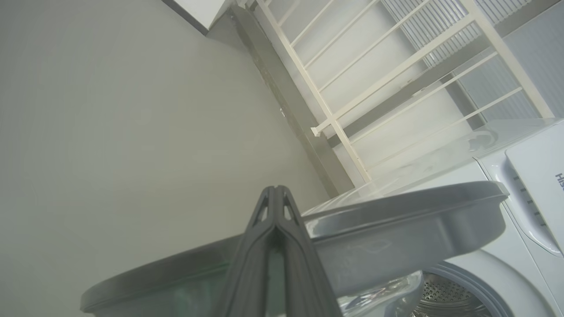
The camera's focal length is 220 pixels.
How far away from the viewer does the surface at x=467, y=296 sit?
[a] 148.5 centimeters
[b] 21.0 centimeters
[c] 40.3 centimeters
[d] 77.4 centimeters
[c]
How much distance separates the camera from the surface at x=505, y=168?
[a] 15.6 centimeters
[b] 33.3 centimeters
[b]
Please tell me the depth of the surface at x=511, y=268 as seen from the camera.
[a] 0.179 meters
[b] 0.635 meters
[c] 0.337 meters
[c]
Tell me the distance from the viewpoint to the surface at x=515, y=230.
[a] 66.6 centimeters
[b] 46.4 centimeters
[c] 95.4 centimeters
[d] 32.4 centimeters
[d]
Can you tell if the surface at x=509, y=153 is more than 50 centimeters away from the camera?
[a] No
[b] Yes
[a]
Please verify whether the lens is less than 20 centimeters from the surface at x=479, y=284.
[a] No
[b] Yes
[a]
